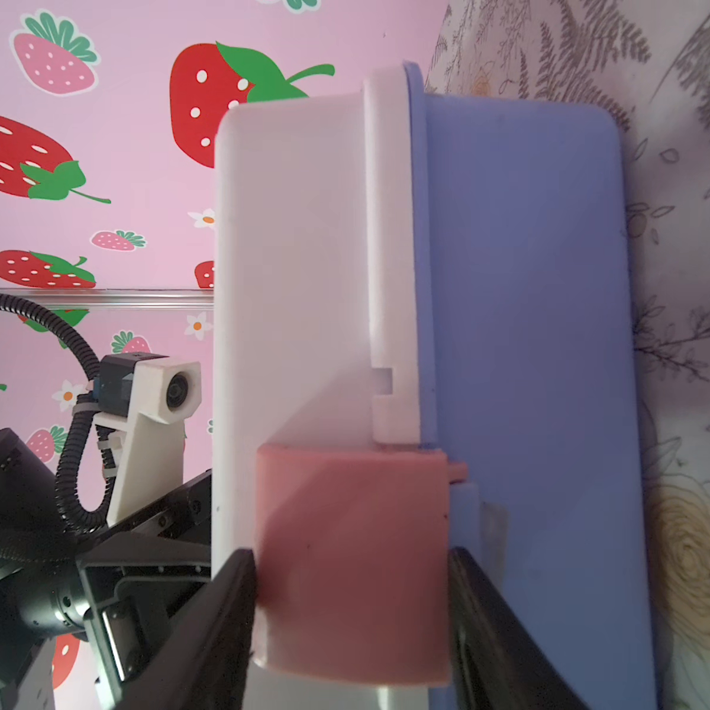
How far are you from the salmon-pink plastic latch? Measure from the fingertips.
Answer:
Something like 15 mm.
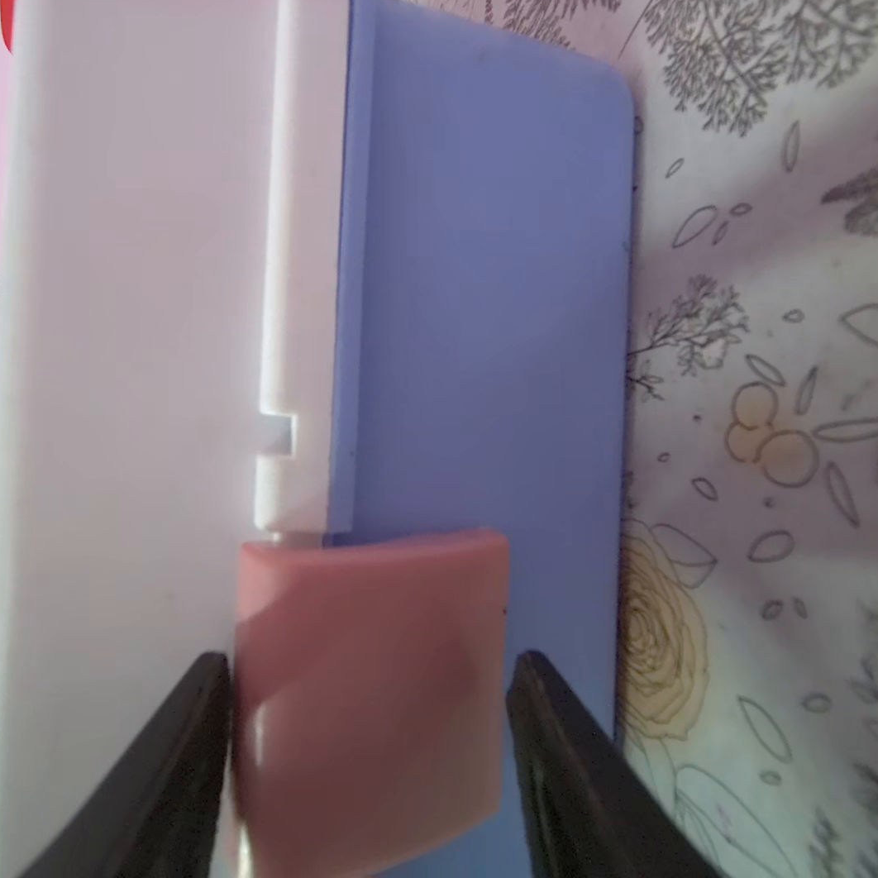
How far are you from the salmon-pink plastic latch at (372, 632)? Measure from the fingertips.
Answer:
Something like 14 mm.
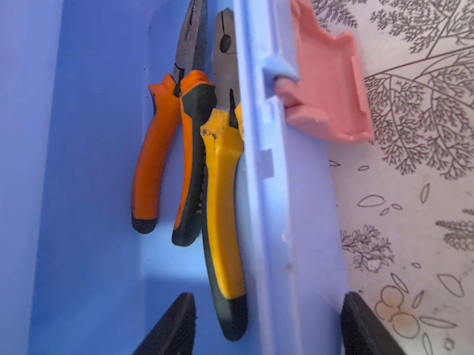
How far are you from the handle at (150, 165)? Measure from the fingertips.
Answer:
Something like 108 mm.
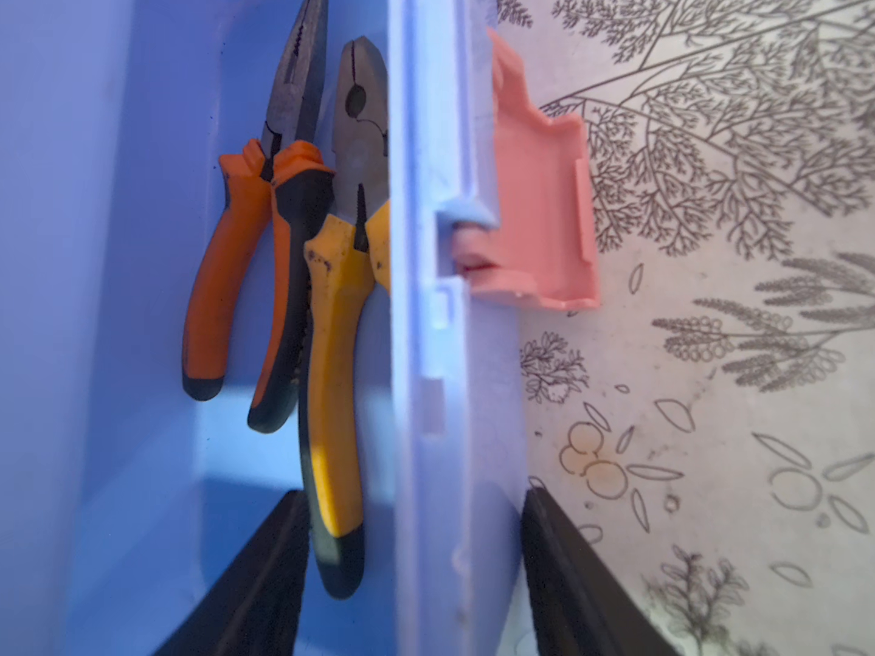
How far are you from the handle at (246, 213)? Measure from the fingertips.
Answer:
Something like 112 mm.
